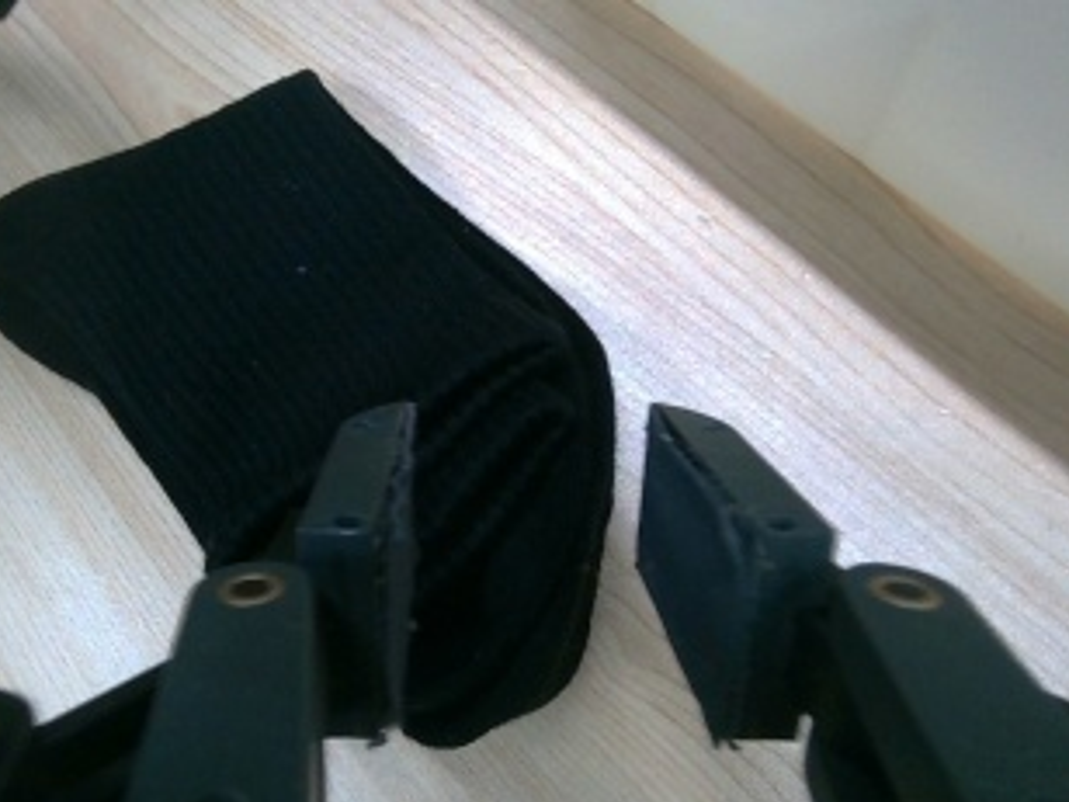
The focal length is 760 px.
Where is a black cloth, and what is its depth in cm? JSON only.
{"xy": [234, 272], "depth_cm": 16.4}
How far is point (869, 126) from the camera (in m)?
0.140
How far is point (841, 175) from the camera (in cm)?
15.7
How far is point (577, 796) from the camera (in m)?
0.140
